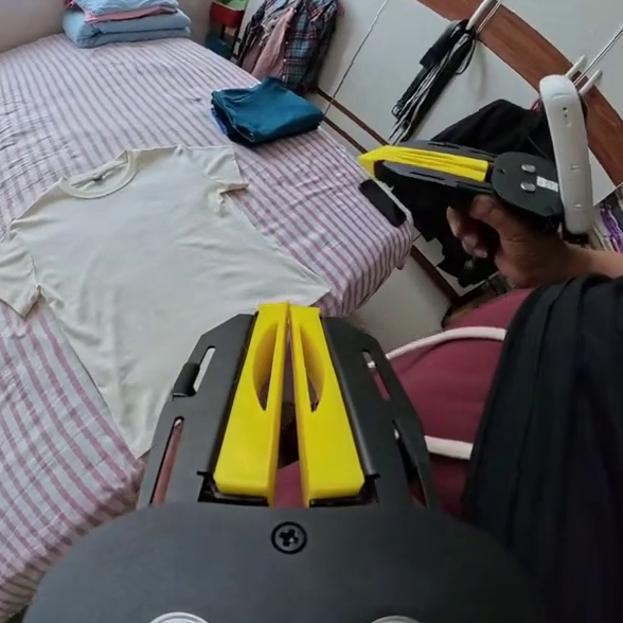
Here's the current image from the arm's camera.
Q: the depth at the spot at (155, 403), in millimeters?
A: 506 millimeters
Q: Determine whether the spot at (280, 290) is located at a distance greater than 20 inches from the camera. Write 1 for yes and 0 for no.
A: 1
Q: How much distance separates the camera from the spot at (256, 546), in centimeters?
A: 4.5 centimeters
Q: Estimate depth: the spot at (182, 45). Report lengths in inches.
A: 42.7 inches
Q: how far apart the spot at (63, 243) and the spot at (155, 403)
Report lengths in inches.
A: 17.6 inches
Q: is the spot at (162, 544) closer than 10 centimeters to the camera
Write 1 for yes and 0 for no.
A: 1
